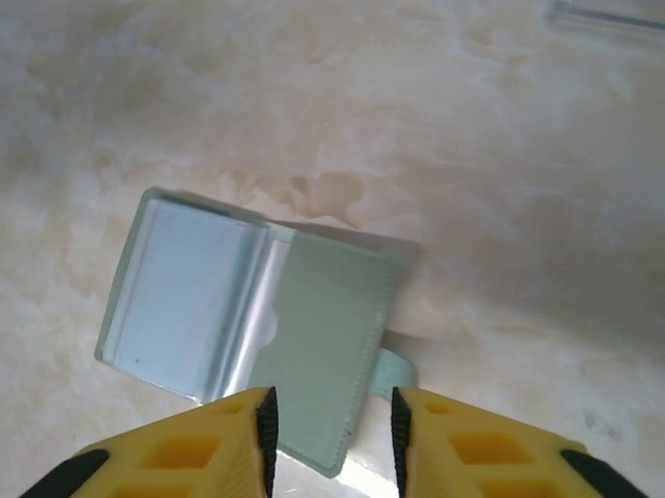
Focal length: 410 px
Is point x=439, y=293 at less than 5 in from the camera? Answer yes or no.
No.
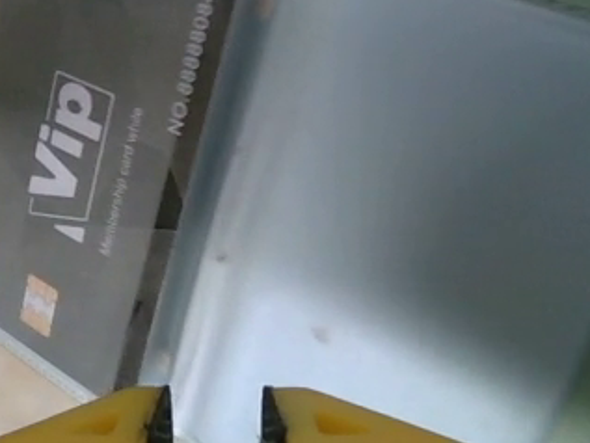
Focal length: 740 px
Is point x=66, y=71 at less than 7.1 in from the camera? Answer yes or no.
Yes.
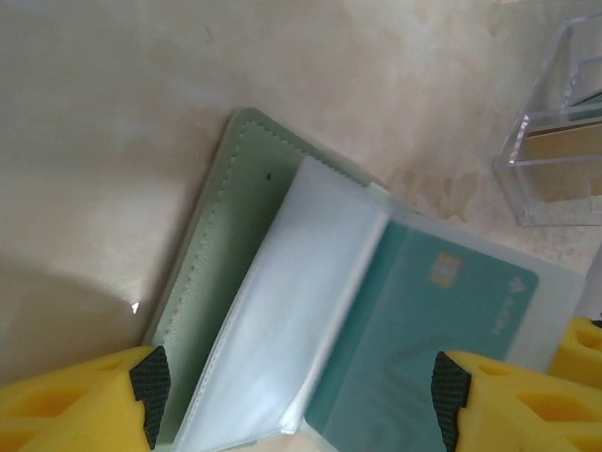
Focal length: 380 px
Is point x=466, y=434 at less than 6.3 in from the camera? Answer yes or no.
Yes.
